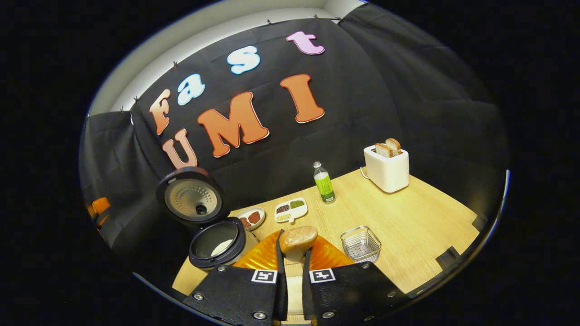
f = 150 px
| the point at 230,160 z-depth (centimeters) | 79.8 |
| camera depth of the point at 345,74 (centimeters) | 63.6 |
| measured depth of the point at 374,133 (centimeters) | 75.2 |
| camera proximity the point at 269,242 vs the point at 327,202 | point at 269,242 |
| viewer distance to the point at 284,136 (centimeters) | 76.5 |
| true distance the point at 345,74 to the point at 374,133 (centimeters) | 44.6 |
| the point at 373,109 distance from lens (centimeters) | 70.3 |
